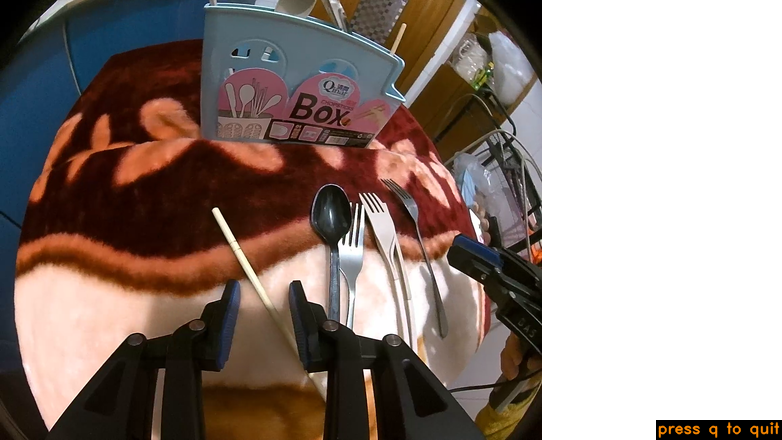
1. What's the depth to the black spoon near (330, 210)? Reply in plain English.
The range from the camera to the black spoon near (330, 210) is 5.5 in.
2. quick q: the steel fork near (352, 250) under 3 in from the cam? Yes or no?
No
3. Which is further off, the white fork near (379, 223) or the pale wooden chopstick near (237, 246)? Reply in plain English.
As for the white fork near (379, 223) and the pale wooden chopstick near (237, 246), the farther away is the white fork.
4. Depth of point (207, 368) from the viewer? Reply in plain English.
The distance between the lens and point (207, 368) is 2.6 in.
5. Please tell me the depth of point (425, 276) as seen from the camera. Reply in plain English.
In camera coordinates, point (425, 276) has a depth of 5.9 in.
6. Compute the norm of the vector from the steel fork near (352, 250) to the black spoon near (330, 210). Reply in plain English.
The vector from the steel fork near (352, 250) to the black spoon near (330, 210) has a length of 1.4 in.
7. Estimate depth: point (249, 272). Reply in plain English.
The picture puts point (249, 272) at a depth of 4.8 in.
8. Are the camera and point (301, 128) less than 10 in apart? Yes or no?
Yes
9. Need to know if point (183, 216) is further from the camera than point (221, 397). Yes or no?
Yes
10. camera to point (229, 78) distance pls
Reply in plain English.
The camera depth at point (229, 78) is 4.4 in.
